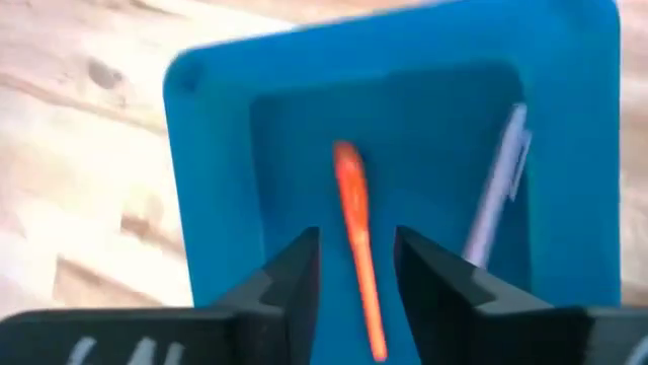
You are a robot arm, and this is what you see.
Distance from the fingertips to the pale grey pen at (497,188): 12.0cm.
Right now, the pink-red pen at (356,243) is 9.2cm from the gripper tips.
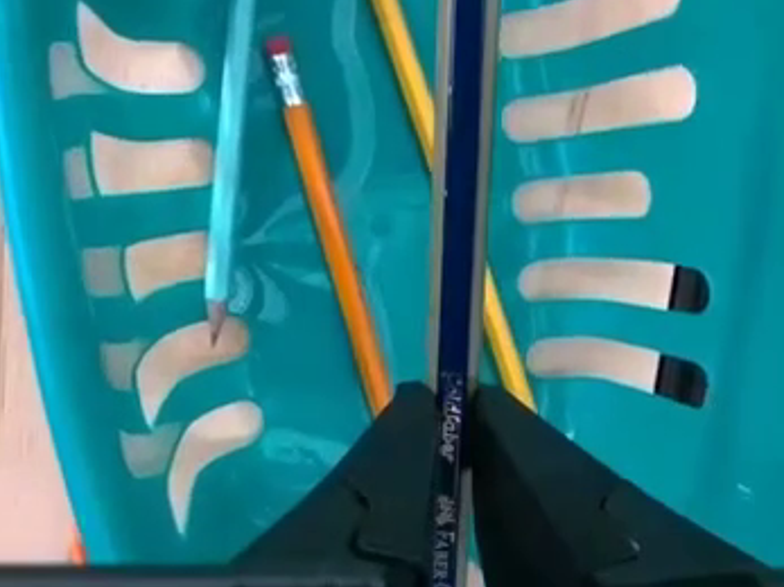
Distance from the fingertips to the dark blue pencil at (457,199): 3.5cm.
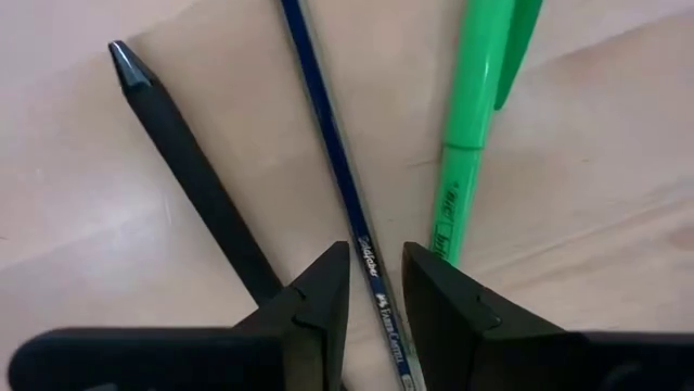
Distance from the fingertips to the slim dark-blue wooden pencil at (337,175): 3.0cm.
